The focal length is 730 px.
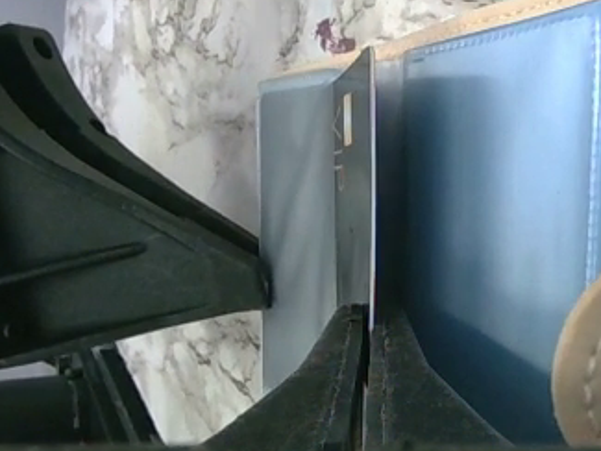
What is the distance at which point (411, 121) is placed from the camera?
15.0 centimetres

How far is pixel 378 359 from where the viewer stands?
111mm

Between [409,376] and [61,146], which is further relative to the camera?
[61,146]

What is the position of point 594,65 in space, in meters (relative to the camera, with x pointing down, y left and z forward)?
(-0.024, -0.044, 0.103)

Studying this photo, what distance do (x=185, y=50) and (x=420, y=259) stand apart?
221 mm

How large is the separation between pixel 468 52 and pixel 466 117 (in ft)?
0.04

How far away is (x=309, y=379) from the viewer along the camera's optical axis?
4.07 inches

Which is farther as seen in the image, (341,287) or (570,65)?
(341,287)

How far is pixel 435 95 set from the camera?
0.465 feet

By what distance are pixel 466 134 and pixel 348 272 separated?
45mm

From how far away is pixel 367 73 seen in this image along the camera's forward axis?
14.6 cm

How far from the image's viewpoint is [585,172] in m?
0.10

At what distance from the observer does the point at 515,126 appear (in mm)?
118

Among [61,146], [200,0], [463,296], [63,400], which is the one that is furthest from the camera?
[63,400]

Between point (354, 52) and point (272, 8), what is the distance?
6.1cm

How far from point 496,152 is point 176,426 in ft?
0.87

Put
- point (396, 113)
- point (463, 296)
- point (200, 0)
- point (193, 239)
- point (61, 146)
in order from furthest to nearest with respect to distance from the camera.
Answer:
point (200, 0) → point (61, 146) → point (193, 239) → point (396, 113) → point (463, 296)

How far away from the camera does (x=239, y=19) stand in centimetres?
27.2

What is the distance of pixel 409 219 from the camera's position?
148 millimetres

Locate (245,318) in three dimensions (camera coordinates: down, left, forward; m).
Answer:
(0.034, 0.019, 0.269)

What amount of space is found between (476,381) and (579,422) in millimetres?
61

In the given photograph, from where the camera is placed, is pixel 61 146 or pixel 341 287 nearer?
pixel 341 287

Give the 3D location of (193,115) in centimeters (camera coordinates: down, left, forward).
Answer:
(-4.8, 4.5, 32.5)
